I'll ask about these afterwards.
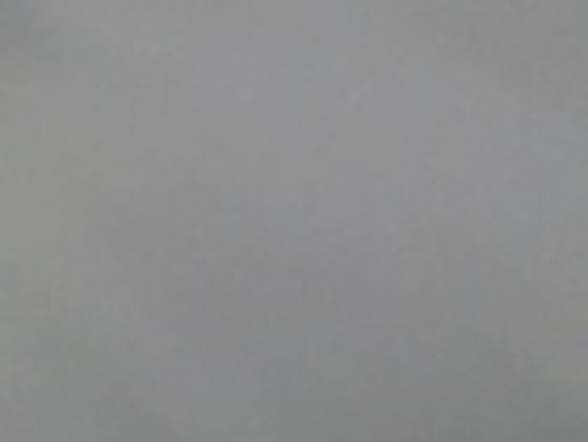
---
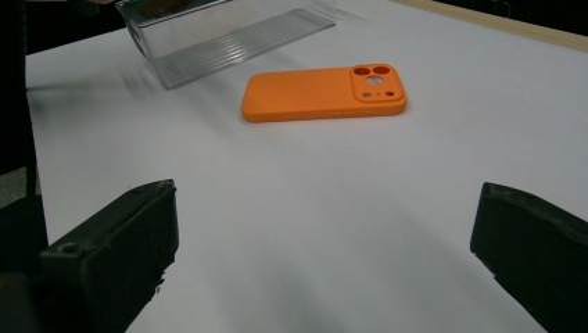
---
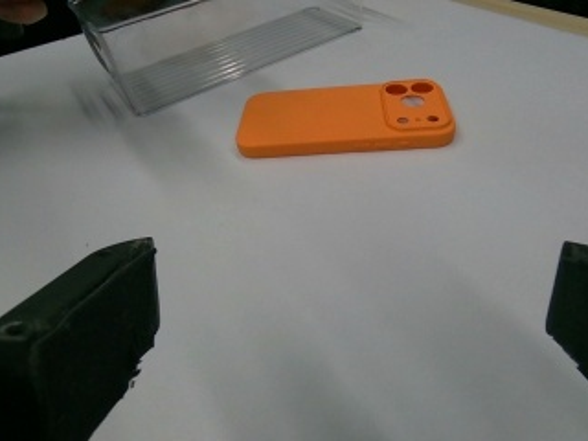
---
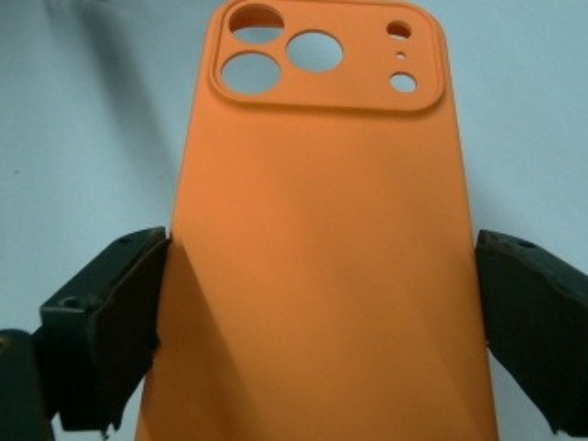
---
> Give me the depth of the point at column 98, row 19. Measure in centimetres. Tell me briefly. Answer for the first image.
Its depth is about 28.4 centimeters.
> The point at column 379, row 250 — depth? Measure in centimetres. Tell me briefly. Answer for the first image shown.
I'd say 22.1 centimeters.
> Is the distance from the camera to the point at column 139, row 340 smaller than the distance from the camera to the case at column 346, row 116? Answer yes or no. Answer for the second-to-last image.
yes
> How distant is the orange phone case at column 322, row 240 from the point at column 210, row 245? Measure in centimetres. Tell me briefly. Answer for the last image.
Just about 2.4 centimeters.
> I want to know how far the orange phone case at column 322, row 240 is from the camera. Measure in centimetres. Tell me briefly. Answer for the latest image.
The camera is 8.7 centimeters from the orange phone case at column 322, row 240.
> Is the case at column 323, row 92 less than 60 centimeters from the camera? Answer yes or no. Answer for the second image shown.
yes
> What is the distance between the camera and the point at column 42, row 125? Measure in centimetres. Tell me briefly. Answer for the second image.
About 32.7 centimeters.
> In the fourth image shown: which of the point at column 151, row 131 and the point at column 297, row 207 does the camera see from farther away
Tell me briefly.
My answer is the point at column 151, row 131.
